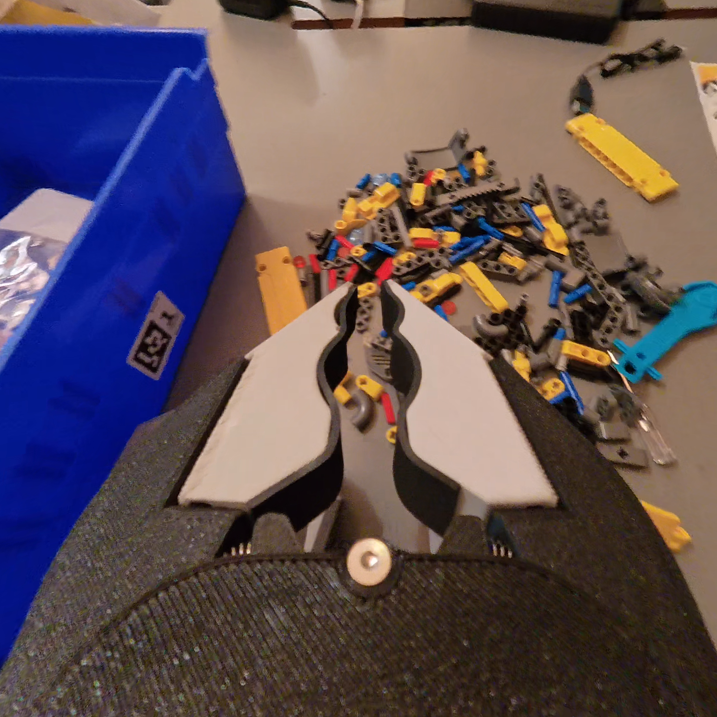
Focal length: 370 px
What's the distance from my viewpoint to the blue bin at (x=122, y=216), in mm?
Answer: About 157 mm.
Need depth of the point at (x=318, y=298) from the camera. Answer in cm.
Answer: About 23.3 cm.
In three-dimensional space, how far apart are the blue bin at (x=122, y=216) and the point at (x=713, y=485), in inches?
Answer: About 11.5 in.
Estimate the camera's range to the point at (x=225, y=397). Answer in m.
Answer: About 0.087 m.
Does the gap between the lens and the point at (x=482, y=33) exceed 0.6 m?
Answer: No.
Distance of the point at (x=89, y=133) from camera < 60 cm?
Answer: Yes.
